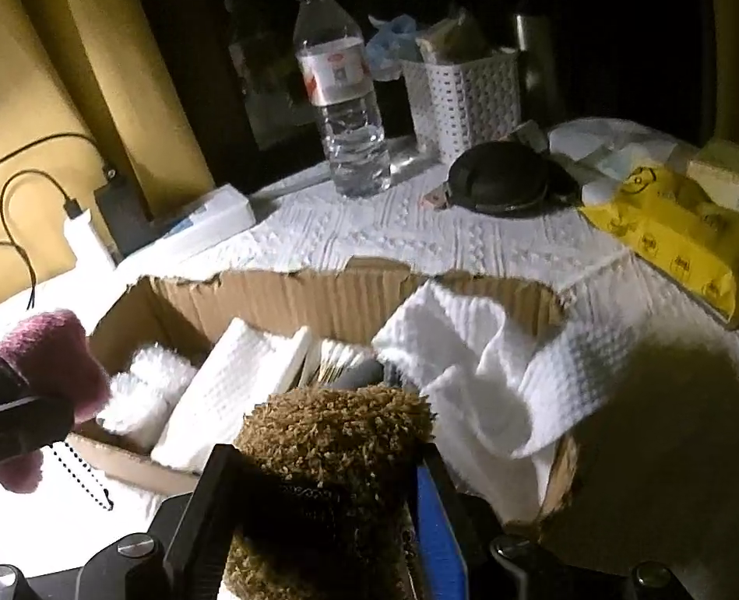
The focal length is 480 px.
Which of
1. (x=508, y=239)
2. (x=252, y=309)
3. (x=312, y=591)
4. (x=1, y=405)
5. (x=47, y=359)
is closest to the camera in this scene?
(x=312, y=591)

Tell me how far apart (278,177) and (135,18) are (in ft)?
0.838

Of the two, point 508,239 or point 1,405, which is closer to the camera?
point 1,405

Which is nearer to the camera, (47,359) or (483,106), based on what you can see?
(47,359)

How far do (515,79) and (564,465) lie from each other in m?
0.426

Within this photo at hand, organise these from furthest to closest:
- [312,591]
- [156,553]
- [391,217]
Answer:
[391,217]
[312,591]
[156,553]

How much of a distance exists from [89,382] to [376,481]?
11.9 cm

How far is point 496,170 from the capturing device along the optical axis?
385mm

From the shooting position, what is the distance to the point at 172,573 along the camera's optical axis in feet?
0.218

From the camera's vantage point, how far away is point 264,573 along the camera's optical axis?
10.1cm

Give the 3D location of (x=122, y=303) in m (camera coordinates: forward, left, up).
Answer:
(0.283, 0.160, -0.001)

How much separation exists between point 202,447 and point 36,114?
1.119 ft

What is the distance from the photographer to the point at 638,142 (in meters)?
0.386

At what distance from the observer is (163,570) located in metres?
0.067

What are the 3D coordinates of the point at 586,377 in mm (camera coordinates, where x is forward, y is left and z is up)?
(170, -84, -28)

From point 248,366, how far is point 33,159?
30.8 cm

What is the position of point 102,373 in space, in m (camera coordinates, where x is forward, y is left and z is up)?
(0.164, 0.103, -0.028)

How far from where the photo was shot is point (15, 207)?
376 mm

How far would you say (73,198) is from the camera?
1.313 feet

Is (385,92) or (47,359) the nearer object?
(47,359)

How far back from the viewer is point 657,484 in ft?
0.656

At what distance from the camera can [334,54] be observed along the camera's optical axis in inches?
14.97

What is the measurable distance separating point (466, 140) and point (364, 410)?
16.04 inches
